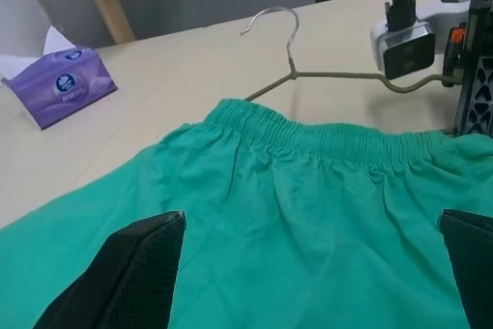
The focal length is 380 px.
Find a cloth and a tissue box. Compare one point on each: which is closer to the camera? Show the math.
Cloth: at (317, 309), depth ~ 18.2 cm
Tissue box: at (71, 78), depth ~ 51.7 cm
Comparison: 18.2 < 51.7
Closer: cloth
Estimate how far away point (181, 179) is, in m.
0.284
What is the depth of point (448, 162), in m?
0.227
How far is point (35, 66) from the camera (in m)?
0.506
